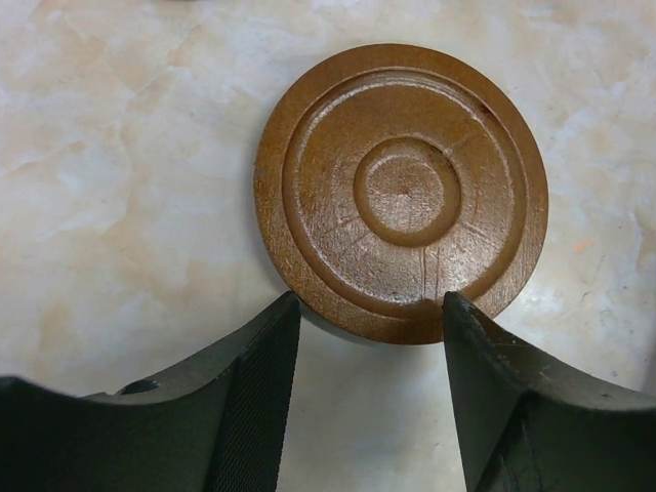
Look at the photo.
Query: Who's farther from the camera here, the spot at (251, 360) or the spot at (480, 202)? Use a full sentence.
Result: From the camera's viewpoint, the farther of the spot at (251, 360) and the spot at (480, 202) is the spot at (480, 202).
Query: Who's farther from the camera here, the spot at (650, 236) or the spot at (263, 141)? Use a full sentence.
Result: From the camera's viewpoint, the farther of the spot at (650, 236) and the spot at (263, 141) is the spot at (650, 236).
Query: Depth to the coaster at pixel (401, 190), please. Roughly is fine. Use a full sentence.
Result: The coaster at pixel (401, 190) sits 158 mm from the camera.
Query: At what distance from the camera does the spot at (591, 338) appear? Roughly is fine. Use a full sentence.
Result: The distance between the lens and the spot at (591, 338) is 169 mm.
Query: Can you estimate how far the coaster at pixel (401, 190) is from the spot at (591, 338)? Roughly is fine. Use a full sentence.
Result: The actual distance between the spot at (591, 338) and the coaster at pixel (401, 190) is close to 100 mm.
